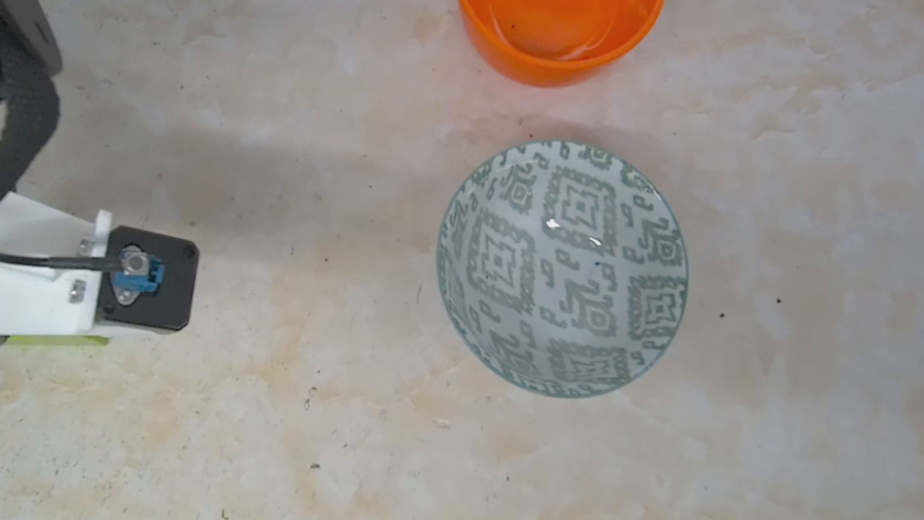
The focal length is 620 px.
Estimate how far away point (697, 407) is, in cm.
31.7
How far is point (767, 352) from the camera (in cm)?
32.3
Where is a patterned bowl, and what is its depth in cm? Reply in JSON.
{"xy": [561, 249], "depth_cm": 31.9}
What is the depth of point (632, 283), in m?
0.30
